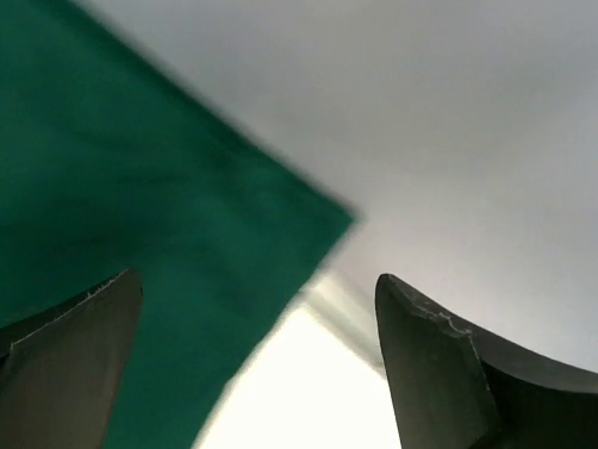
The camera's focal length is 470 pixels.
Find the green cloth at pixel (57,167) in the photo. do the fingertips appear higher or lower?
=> lower
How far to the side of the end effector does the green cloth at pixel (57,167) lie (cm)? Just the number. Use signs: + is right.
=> -10.4
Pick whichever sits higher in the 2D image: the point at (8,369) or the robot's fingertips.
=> the robot's fingertips
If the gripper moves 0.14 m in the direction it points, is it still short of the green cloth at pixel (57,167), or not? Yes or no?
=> no
